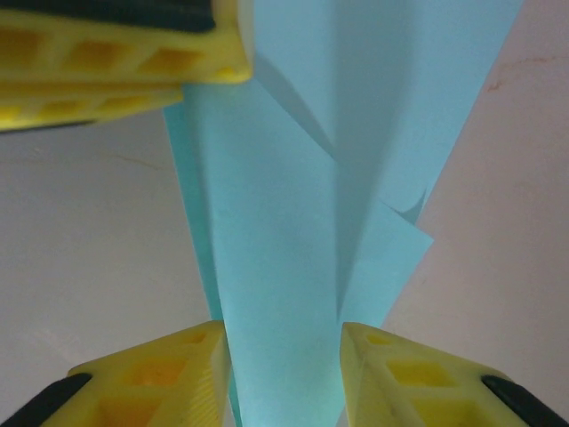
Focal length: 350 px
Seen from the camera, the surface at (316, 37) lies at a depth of 12.5 centimetres.
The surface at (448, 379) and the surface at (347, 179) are 7.1 centimetres apart.
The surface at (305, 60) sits 12.4 centimetres from the camera.
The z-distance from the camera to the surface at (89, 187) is 11.6 centimetres.
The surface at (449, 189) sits 12.2 centimetres from the camera.
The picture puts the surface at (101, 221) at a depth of 11.5 centimetres.
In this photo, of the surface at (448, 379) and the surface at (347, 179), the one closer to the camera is the surface at (448, 379).
